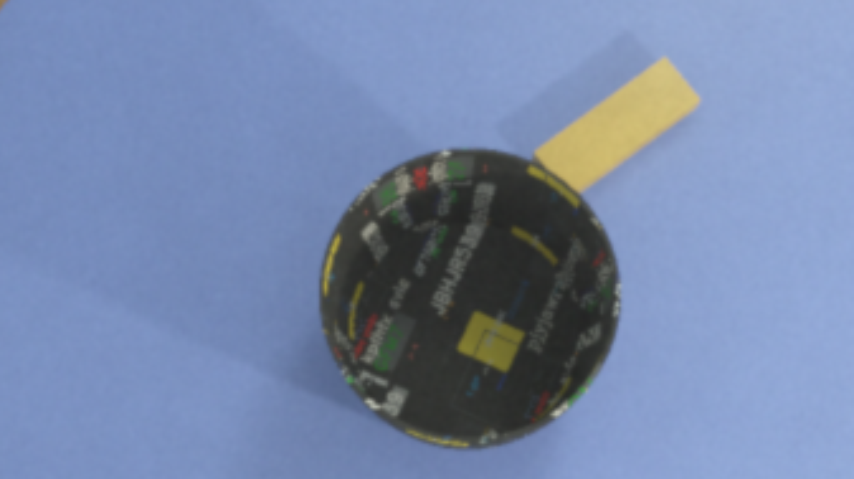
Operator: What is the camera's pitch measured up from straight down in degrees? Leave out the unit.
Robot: 15
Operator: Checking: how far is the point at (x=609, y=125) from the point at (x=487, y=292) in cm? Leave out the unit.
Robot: 11
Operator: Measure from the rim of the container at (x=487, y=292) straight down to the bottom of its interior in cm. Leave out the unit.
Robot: 9
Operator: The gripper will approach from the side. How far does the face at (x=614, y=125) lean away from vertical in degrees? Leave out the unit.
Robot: 90
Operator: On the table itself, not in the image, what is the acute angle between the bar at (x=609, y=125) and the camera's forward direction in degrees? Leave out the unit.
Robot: 54
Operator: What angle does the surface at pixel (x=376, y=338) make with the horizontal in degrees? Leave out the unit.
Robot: 0
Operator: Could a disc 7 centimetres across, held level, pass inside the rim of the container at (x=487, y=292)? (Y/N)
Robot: Y
